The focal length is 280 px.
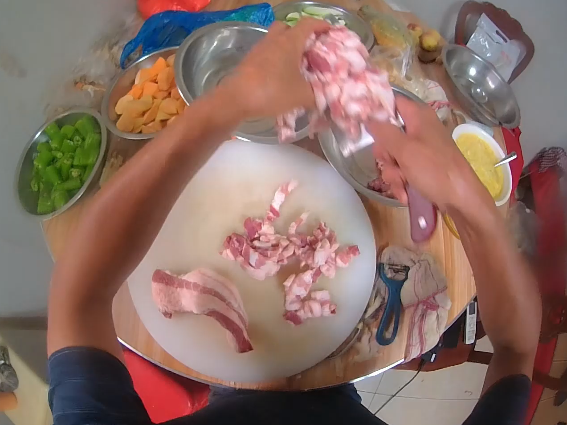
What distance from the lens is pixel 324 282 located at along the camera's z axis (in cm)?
42.3

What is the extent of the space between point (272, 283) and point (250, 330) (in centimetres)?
8.4

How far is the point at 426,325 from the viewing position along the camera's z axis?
422 mm

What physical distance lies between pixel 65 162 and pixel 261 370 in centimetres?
55.0

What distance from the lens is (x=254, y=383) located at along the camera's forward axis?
39.5 centimetres

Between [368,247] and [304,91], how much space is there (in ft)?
0.946

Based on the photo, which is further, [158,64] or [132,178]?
[158,64]

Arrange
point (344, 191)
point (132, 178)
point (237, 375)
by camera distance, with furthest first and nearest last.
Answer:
1. point (344, 191)
2. point (237, 375)
3. point (132, 178)

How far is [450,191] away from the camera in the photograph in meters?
0.199

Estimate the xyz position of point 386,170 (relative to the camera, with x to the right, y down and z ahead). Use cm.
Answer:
(10.3, -4.0, 25.7)

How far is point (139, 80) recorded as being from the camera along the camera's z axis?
0.523 m

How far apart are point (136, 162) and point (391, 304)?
433 mm

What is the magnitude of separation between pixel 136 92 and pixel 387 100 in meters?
0.554

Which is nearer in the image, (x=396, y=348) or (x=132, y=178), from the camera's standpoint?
(x=132, y=178)

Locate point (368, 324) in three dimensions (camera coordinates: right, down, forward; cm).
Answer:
(15.1, 19.1, 43.2)

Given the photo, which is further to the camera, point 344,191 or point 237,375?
point 344,191

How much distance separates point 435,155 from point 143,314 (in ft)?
1.498

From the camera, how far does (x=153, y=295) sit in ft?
1.277

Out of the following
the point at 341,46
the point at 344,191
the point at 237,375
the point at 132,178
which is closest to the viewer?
the point at 132,178

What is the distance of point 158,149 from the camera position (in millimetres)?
199

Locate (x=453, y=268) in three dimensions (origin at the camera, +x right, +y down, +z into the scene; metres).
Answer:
(0.349, 0.116, 0.471)

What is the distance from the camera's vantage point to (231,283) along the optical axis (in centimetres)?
39.0

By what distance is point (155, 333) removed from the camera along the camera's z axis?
1.269ft
